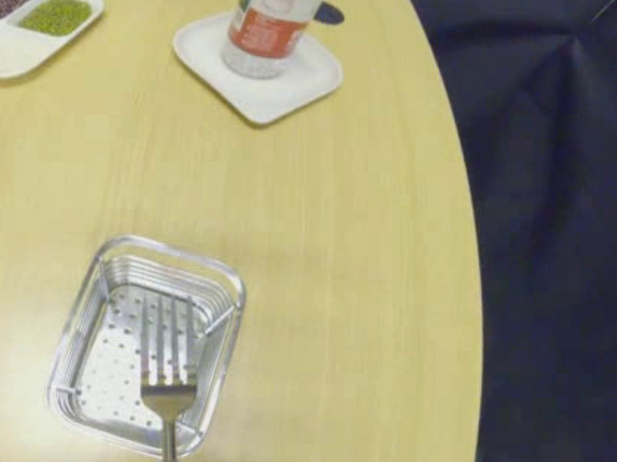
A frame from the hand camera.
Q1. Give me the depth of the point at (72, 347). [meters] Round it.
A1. 0.26 meters.

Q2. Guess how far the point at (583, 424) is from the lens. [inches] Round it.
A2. 27 inches.

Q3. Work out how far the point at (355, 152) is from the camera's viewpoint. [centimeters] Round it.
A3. 43 centimeters.

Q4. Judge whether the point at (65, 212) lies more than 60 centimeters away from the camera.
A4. No.

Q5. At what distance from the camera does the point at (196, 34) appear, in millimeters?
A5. 416 millimeters.

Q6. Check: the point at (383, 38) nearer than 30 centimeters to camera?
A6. No.

